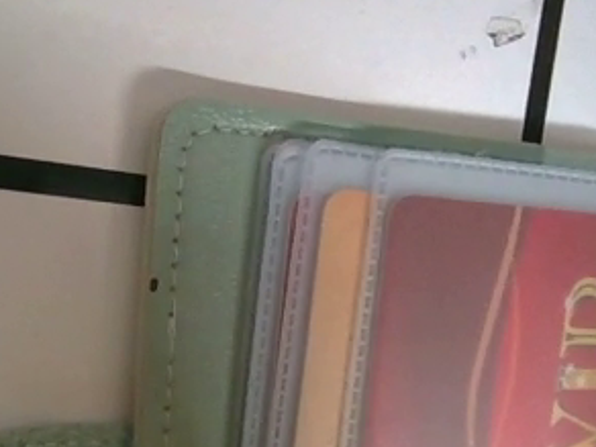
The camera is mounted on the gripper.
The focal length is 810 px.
Pixel (539,164) is at a depth of 12.6 centimetres.
The distance between the lens and pixel (266,205) is 10.4 centimetres.
The camera depth at pixel (21,205) is 9.5 centimetres.
